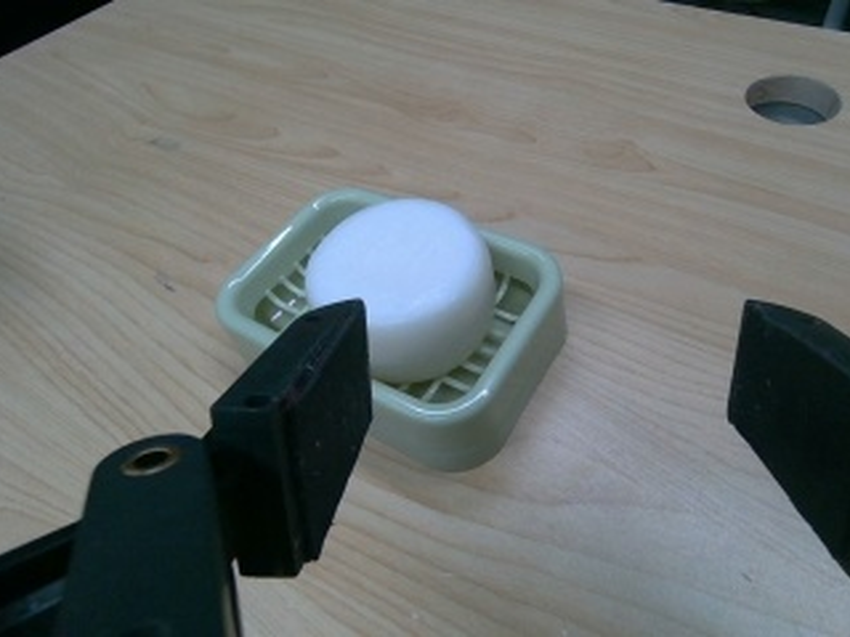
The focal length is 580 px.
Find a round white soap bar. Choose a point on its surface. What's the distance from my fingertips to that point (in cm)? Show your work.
Where the fingertips would meet: at (549, 351), depth ≈ 11.2 cm
Round white soap bar: at (402, 285), depth ≈ 19.1 cm
Forward = object depth - fingertip depth = 19.1 - 11.2 = 7.9 cm
Right of the fingertips ≈ -4.2 cm
Down from the fingertips ≈ -1.7 cm
Total distance = √(forward² + right² + down²) = √(7.9² + (-4.2)² + (-1.7)²) = 9.1 cm
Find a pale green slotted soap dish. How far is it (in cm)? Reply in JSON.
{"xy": [527, 364], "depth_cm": 20.3}
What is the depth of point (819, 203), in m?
0.267
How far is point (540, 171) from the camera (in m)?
0.300
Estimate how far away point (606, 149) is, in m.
0.306
